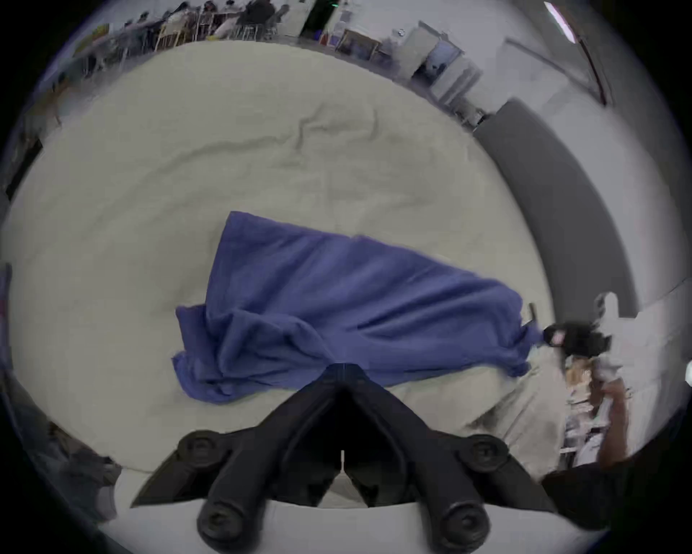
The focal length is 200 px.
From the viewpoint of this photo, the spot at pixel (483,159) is 83.5cm away.
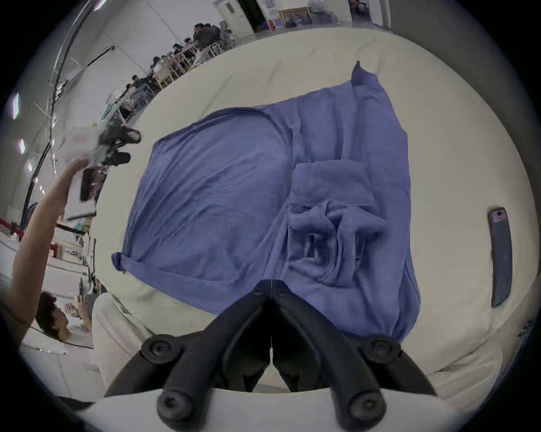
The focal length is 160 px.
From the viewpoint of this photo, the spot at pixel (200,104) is 37.1cm away.
